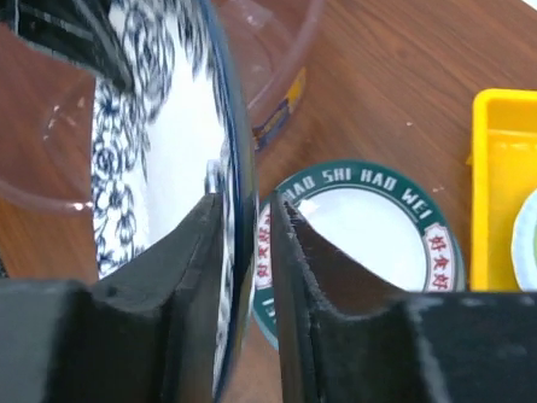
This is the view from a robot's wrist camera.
With respect to the fingers, the blue-patterned plate @ column 171, row 142 is located on the left.
